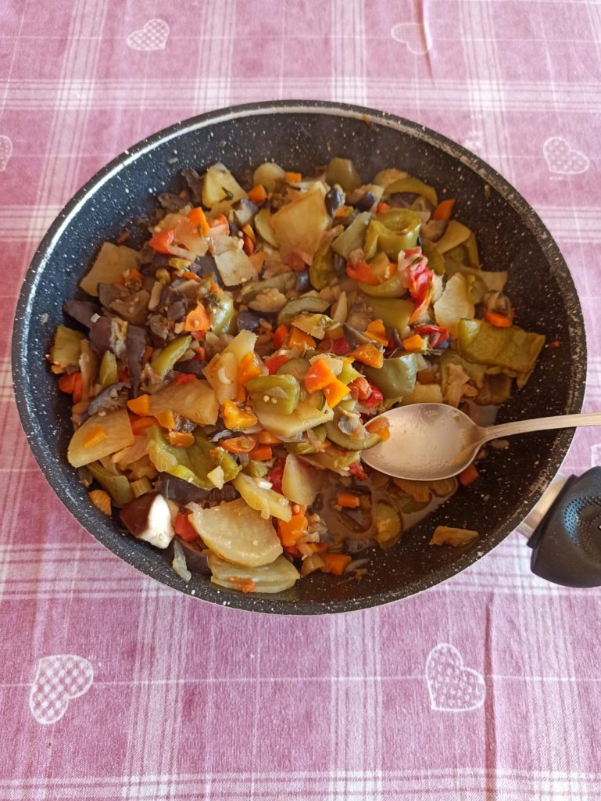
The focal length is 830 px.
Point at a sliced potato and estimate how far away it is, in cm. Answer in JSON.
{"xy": [237, 533], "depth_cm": 38.4}
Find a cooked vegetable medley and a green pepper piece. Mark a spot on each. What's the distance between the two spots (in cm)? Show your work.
Cooked vegetable medley: pixel (280, 367), depth ≈ 39.8 cm
Green pepper piece: pixel (499, 346), depth ≈ 41.8 cm
Offset in the image plane ≈ 11.0 cm
Depth offset = 41.8 − 39.8 = 2.0 cm
Total distance = √(offset in the image plane² + depth offset²) = √(11.0² + 2.0²) = 11.2 cm
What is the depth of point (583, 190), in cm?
48.7
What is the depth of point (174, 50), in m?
0.518
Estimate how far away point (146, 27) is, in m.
0.524
